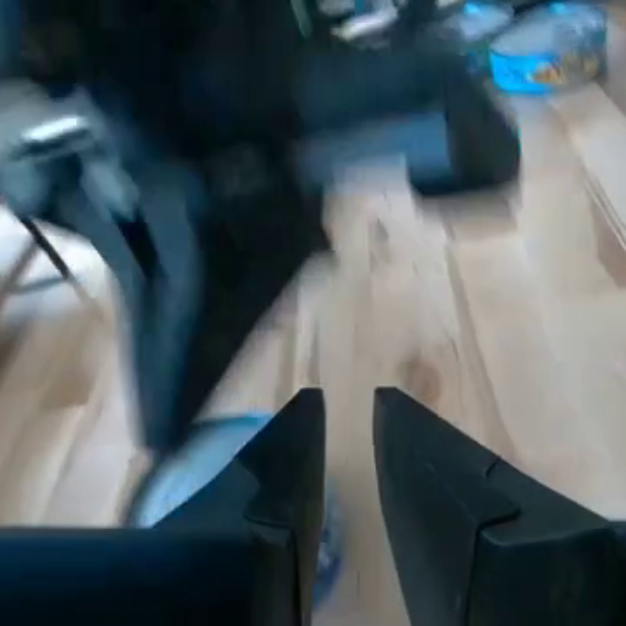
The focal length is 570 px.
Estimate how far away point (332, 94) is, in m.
0.13
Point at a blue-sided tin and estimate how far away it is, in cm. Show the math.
Location: (548, 59)
Opposite edges: (491, 47), (606, 47)
Size in pixels = 606 - 491 = 115 px
Actual size ≈ 8.2 cm
Distance from the camera = focal length * actual size / size in pixels = 570 * 8.2 / 115 = 40.6 cm
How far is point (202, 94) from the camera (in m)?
0.14
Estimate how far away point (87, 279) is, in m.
0.45
